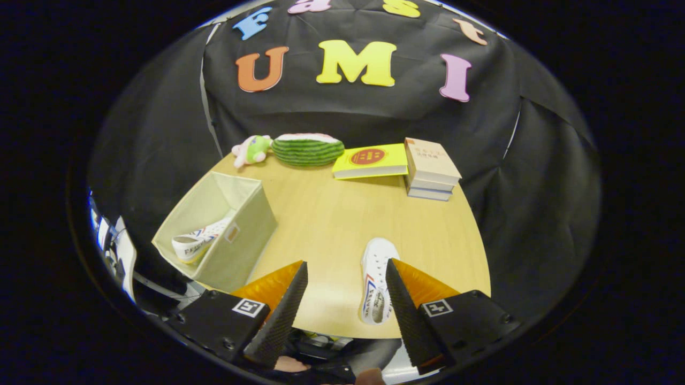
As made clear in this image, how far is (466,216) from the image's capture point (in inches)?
19.57

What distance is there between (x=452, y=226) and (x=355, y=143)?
0.648 m

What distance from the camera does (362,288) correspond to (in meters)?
0.347

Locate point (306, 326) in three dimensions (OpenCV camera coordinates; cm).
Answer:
(-8.9, 31.4, 27.0)

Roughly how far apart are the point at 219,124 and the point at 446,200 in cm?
135.4

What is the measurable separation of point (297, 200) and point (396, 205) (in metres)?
0.321

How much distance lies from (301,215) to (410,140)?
56.6 cm

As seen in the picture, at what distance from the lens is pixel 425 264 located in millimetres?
384

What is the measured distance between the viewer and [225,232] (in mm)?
268

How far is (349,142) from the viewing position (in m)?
0.865

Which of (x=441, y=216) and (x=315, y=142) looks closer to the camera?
(x=441, y=216)

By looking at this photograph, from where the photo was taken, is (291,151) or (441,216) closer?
(441,216)

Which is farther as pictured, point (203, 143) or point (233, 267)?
point (203, 143)

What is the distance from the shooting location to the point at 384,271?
333mm

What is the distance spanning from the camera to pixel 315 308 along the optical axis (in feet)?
1.008

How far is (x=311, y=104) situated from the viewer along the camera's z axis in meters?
0.734

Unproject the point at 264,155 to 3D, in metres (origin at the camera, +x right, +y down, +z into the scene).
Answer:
(-0.362, -0.214, 0.677)

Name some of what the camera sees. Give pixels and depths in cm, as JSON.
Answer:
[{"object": "beige fabric storage box", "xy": [243, 235], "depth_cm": 33.3}, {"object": "green plush toy", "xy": [251, 150], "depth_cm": 64.4}, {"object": "wooden table", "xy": [332, 224], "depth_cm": 48.6}, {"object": "watermelon-striped cushion", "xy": [307, 148], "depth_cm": 61.3}, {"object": "yellow book", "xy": [370, 161], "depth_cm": 61.1}]
